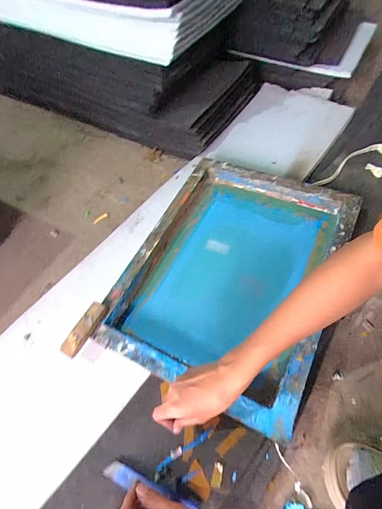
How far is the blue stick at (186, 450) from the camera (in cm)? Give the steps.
Edges: (155, 471), (213, 428)
Real size ≈ 10.6 cm
Apparent size = sqrt((213 - 155)^2 + (471 - 428)^2) = 72 px
Focal length ≈ 290 px
Distance = focal length * real size / apparent size = 290 * 10.6 / 72 = 42.7 cm
